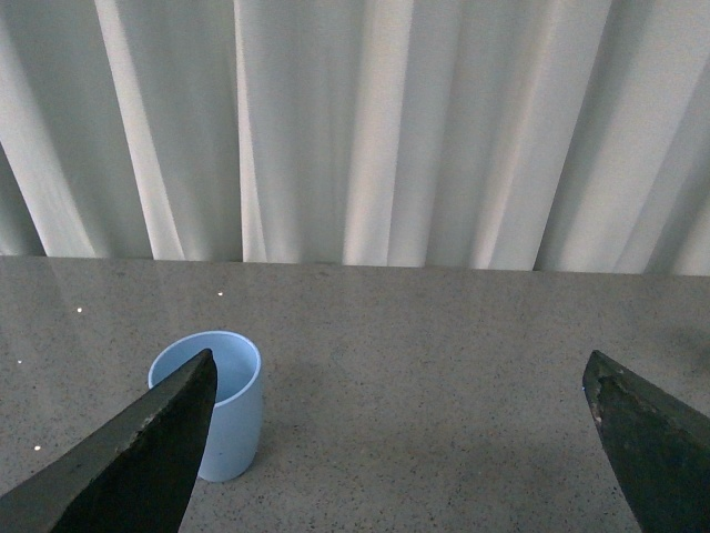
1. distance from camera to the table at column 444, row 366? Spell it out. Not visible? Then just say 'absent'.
Forty-eight centimetres
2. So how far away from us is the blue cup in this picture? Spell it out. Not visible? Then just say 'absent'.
Thirty centimetres
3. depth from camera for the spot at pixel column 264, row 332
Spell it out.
Fifty-two centimetres
